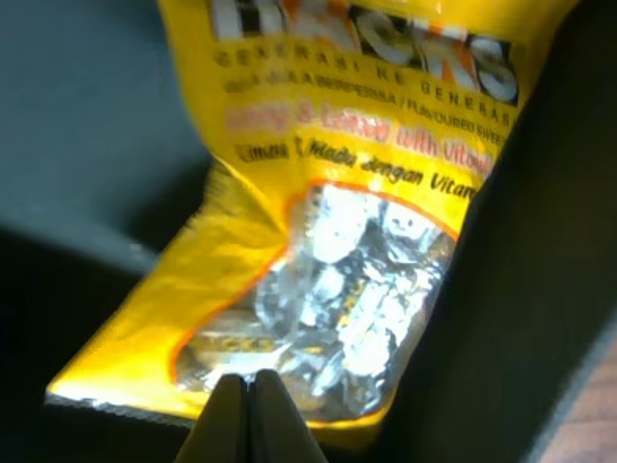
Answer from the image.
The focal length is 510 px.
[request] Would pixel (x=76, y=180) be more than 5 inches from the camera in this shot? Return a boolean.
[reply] True
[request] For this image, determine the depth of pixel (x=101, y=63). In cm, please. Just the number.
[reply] 15.9
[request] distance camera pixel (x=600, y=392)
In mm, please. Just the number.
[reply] 203
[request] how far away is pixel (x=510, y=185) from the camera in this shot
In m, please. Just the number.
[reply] 0.153
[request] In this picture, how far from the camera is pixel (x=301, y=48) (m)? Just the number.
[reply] 0.119
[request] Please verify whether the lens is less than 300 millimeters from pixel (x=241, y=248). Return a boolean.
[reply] True
